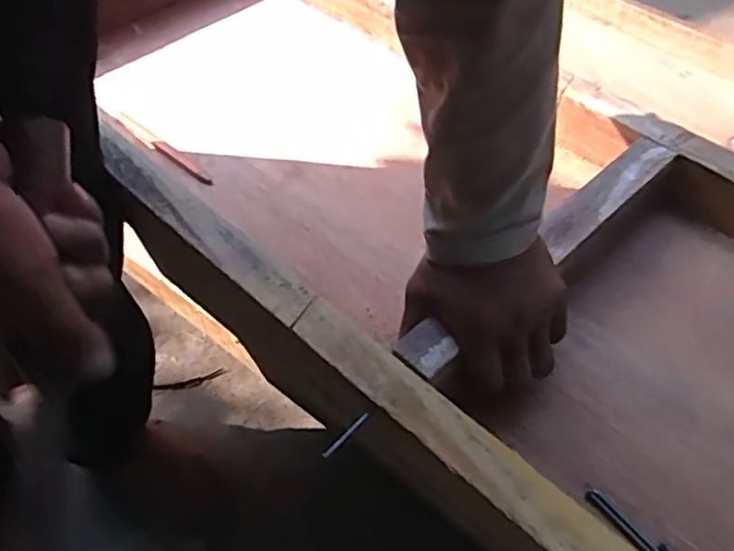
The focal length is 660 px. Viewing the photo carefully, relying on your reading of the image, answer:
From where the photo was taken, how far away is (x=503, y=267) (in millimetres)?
463

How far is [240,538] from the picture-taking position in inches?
29.30

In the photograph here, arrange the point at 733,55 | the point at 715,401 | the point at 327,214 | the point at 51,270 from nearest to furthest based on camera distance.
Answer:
1. the point at 51,270
2. the point at 715,401
3. the point at 327,214
4. the point at 733,55

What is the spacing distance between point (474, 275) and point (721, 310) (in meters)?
0.22

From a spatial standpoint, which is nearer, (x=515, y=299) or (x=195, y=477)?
(x=515, y=299)

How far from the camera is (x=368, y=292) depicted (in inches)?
21.80

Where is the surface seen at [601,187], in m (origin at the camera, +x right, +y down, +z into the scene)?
(0.201, -0.075, 0.555)

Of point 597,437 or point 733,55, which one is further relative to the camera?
point 733,55

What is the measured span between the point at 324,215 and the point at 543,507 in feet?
1.09

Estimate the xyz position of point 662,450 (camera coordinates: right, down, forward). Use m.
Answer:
(0.212, 0.126, 0.459)

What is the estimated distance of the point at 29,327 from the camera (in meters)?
0.32

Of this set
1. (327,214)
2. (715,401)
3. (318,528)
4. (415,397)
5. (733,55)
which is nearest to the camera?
(415,397)

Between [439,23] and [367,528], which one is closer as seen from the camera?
[439,23]

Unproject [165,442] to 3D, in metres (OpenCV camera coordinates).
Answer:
(-0.249, 0.208, 0.832)

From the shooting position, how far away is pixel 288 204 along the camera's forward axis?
0.62 m

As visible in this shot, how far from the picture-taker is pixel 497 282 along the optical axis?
45.8cm

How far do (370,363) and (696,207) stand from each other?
344 millimetres

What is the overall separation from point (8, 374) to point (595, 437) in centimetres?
37.0

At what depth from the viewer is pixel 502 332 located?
447 mm

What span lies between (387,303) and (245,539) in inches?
14.54

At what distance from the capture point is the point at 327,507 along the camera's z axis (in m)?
0.78

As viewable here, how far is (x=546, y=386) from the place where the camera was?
1.594 feet

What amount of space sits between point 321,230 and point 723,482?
378mm
